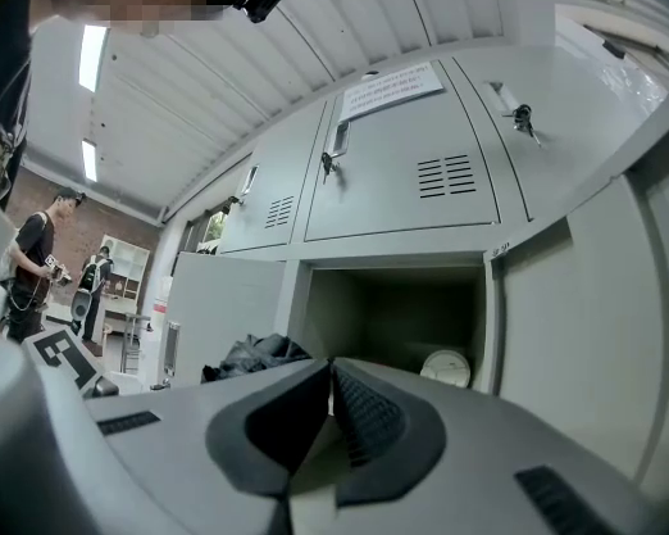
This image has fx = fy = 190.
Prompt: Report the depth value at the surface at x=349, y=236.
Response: 10.3 inches

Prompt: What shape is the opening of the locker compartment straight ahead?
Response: Roughly rectangular

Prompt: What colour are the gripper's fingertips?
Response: The gripper's fingertips are black or dark grey.

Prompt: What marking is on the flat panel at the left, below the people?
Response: It has a black and white blocky pattern, like a square printed marker.

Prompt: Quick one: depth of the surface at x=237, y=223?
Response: 17.5 inches

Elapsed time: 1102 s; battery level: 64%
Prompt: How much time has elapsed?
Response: The elapsed time is 1102 s.

